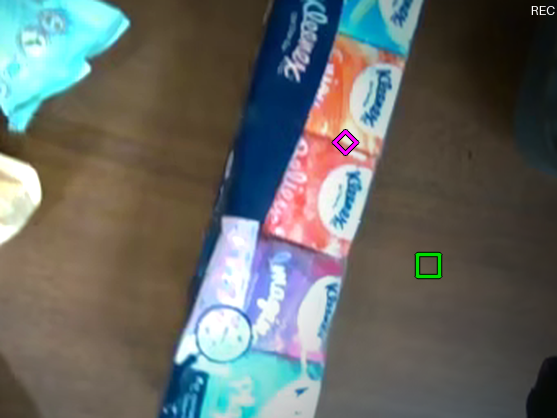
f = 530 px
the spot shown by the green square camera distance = 33.6 cm
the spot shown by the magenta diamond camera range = 26.4 cm
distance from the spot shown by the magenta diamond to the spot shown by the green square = 11.7 cm
